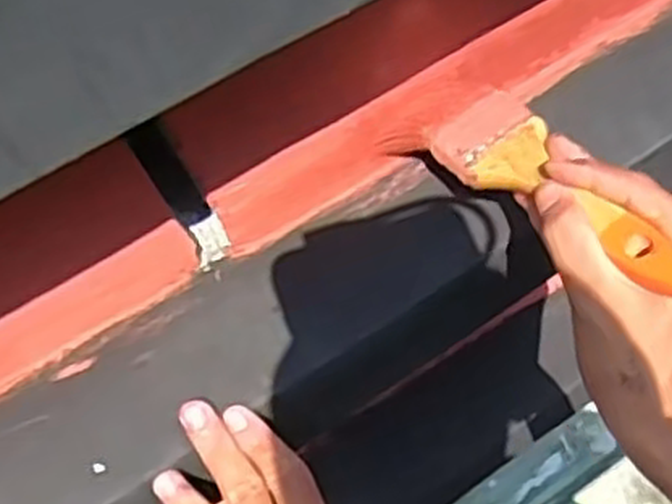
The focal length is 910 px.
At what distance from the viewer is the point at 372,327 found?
0.472 m

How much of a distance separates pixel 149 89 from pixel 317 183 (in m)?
0.217

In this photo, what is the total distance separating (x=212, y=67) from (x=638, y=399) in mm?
219

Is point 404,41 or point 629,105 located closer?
point 404,41

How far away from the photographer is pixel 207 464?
1.467ft

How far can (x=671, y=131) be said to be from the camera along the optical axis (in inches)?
18.96

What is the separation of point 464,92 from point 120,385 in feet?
0.743

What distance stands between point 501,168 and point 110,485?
0.237 meters

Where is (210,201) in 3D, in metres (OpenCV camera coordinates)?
(-0.057, -0.024, 0.462)

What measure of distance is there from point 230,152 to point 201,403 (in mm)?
119

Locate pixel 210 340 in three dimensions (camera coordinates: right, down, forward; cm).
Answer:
(-6.0, 4.5, 48.2)

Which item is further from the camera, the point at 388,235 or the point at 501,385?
the point at 501,385

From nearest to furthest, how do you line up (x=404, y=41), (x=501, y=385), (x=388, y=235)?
(x=404, y=41) < (x=388, y=235) < (x=501, y=385)

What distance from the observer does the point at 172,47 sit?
270mm

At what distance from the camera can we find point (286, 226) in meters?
0.506

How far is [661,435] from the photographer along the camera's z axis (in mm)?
370

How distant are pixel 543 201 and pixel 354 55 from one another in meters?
0.110

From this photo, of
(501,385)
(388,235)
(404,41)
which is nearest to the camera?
(404,41)

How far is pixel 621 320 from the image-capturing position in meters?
0.371

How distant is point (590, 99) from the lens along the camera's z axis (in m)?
0.503

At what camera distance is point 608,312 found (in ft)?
1.222

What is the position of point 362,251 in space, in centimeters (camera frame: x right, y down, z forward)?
(1.5, 0.0, 49.1)
